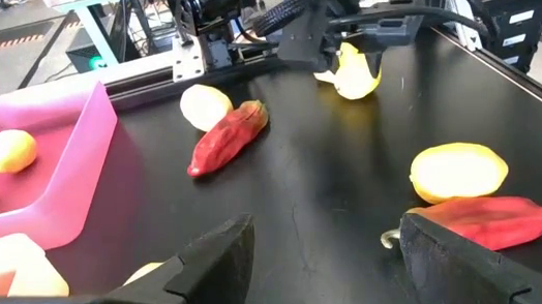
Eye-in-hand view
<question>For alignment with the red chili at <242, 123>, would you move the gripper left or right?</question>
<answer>That's left.</answer>
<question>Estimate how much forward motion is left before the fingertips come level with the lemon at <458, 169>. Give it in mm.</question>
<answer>It's 171 mm.</answer>
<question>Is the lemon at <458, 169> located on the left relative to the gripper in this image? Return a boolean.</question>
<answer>False</answer>
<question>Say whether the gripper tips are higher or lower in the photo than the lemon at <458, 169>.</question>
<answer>In the photo, the gripper tips appear lower than the lemon at <458, 169>.</answer>
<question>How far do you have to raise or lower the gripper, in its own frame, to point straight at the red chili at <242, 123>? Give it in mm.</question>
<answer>It's 27 mm down.</answer>
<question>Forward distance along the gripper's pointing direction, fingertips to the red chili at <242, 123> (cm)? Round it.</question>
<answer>30 cm in the pointing direction.</answer>
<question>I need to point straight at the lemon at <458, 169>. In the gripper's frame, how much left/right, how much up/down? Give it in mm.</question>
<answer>Shift 123 mm right and 39 mm down.</answer>
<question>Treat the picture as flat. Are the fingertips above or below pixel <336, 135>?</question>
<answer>The fingertips appear below pixel <336, 135> in the picture.</answer>
